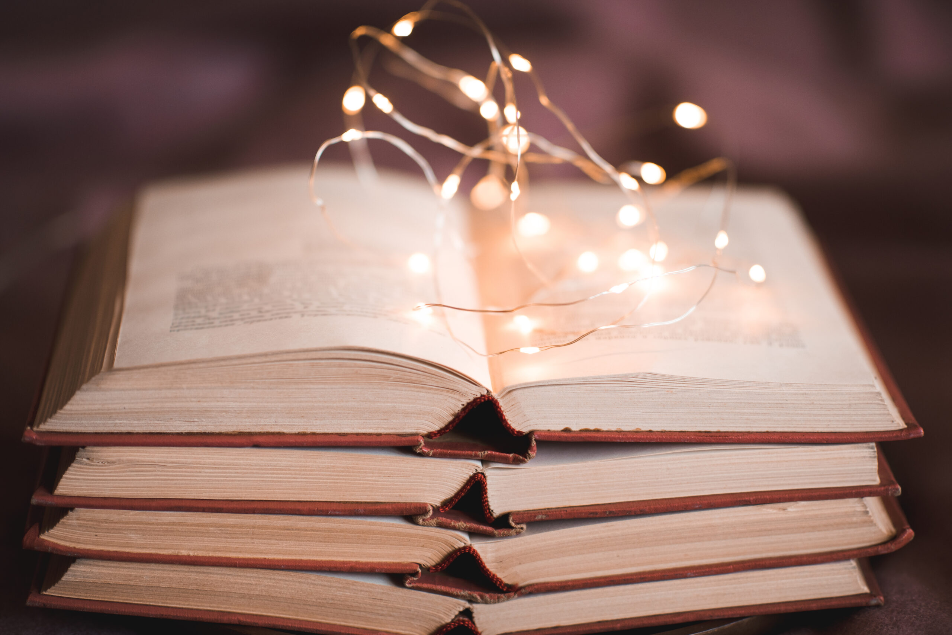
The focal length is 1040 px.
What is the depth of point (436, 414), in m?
0.311
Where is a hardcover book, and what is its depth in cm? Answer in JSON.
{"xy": [425, 380], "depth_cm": 31.0}
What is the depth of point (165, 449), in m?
0.315
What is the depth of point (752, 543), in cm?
33.4
